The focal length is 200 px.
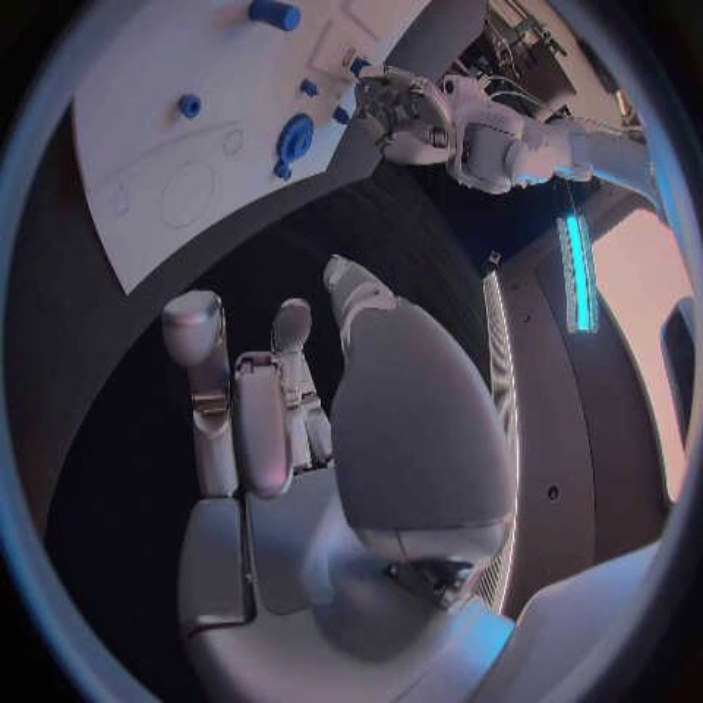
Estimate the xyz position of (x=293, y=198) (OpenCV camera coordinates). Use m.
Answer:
(-0.109, -0.256, 0.361)

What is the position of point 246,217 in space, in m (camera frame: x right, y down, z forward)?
(-0.160, -0.173, 0.269)

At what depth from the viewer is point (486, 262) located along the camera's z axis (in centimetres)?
226.7

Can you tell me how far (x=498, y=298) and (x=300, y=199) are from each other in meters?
2.500

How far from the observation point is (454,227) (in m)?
2.215

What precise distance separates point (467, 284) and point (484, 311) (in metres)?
0.375

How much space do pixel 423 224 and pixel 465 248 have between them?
3.133ft

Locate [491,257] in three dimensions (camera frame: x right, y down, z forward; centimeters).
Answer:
(202.3, -104.3, 218.9)

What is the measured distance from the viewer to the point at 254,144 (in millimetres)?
163

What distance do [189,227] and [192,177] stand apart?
2.10 inches

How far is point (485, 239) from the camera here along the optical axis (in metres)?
2.102

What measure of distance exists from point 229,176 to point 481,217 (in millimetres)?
2874

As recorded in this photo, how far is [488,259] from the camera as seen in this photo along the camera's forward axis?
2.229 meters

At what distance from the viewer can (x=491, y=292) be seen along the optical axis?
2097 millimetres

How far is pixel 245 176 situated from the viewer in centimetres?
19.1

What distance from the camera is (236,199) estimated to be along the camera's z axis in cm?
20.8

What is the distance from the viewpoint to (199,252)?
0.219 meters

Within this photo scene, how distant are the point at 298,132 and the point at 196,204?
0.470 ft
